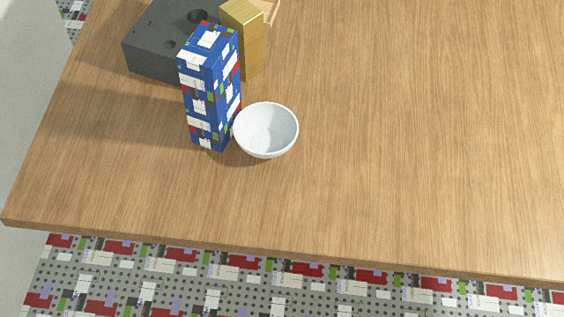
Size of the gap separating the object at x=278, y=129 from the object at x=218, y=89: 5 millimetres
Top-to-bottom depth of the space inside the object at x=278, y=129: 40 millimetres
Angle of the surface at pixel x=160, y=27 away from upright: 90 degrees
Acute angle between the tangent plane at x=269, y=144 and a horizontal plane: 0 degrees
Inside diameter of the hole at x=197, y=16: 37 millimetres
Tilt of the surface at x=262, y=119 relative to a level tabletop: 55 degrees
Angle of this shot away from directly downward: 34 degrees
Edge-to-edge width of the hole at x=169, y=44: 20 millimetres
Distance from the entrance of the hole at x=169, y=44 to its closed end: 7 millimetres
